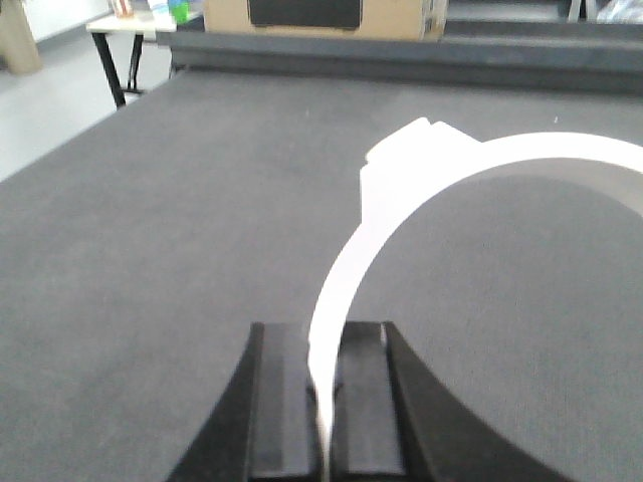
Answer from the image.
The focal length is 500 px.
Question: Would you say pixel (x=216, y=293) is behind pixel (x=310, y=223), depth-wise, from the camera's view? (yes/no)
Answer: no

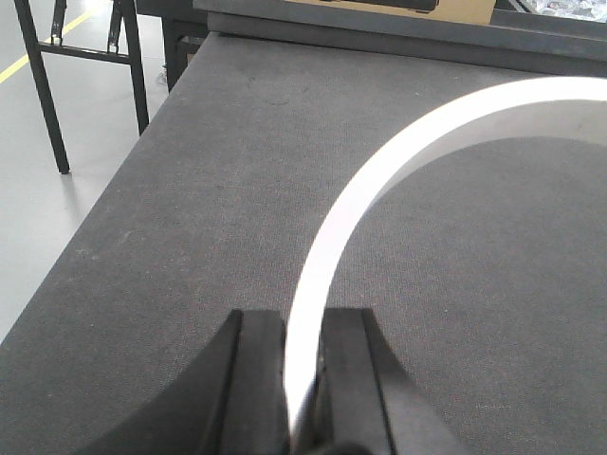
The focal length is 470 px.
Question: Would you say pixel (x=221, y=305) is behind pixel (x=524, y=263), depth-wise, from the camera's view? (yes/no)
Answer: no

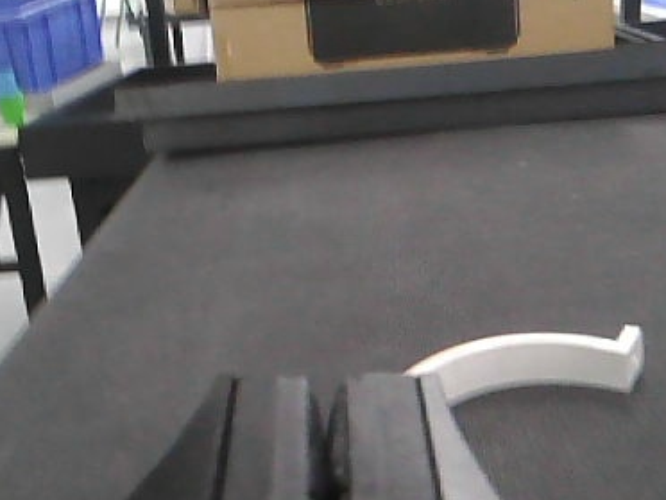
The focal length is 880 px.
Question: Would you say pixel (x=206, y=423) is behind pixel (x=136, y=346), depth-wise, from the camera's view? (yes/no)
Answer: no

